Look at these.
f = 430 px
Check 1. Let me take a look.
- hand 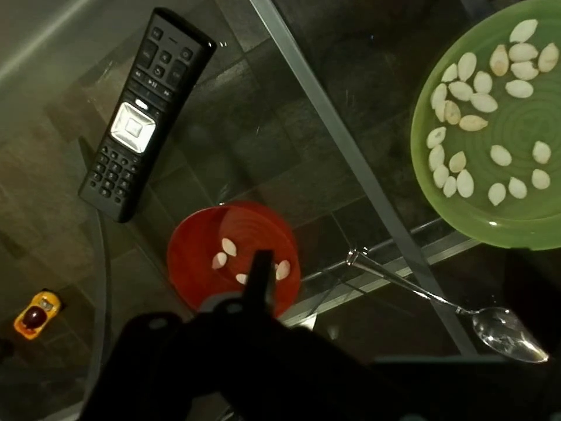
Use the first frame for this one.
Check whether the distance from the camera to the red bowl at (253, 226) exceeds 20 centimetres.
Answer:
yes
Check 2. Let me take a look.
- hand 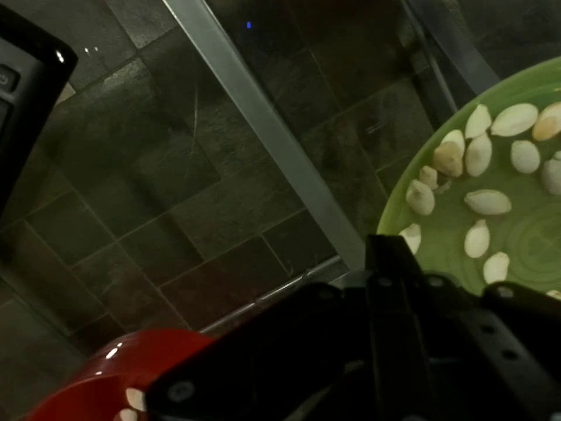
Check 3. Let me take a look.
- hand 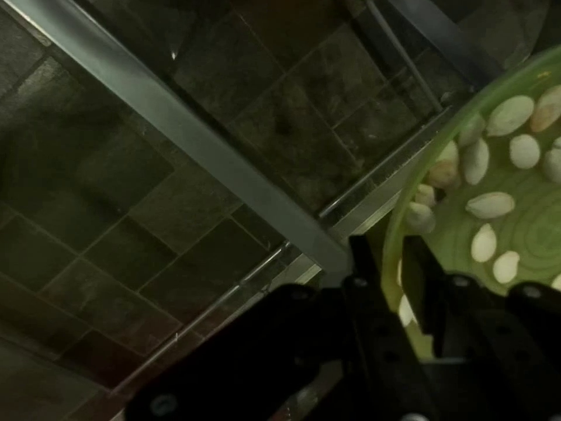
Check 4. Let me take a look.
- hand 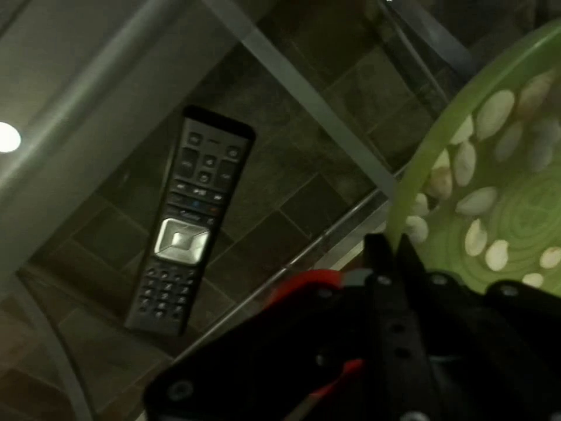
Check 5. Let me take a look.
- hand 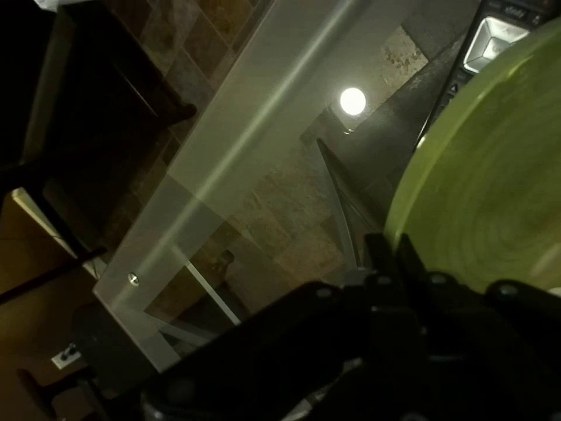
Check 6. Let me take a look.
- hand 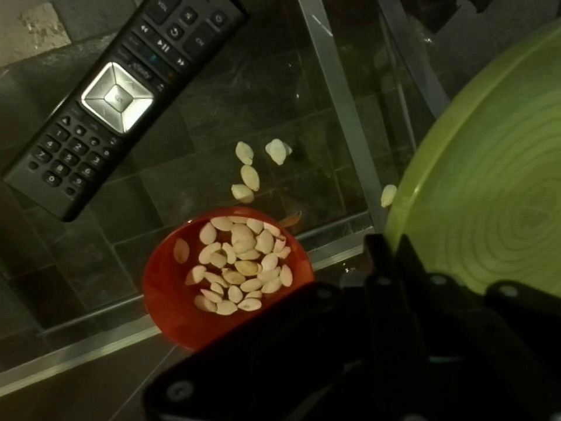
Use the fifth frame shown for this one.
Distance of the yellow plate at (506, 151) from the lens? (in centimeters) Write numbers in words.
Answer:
eighteen centimetres
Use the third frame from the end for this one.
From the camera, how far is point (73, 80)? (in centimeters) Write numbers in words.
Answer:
thirty-one centimetres
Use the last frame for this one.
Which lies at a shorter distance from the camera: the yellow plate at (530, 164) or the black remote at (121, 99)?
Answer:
the yellow plate
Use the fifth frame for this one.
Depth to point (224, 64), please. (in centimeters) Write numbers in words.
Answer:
one hundred forty-five centimetres
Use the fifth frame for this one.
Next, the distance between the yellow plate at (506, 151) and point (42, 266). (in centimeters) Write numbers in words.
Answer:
two hundred forty-one centimetres
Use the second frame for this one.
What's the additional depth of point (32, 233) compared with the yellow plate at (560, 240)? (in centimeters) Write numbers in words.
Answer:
eighty-five centimetres
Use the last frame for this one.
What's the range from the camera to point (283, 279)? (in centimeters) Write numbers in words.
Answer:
thirty-five centimetres
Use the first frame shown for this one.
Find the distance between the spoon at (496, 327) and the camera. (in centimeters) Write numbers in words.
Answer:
thirty-eight centimetres
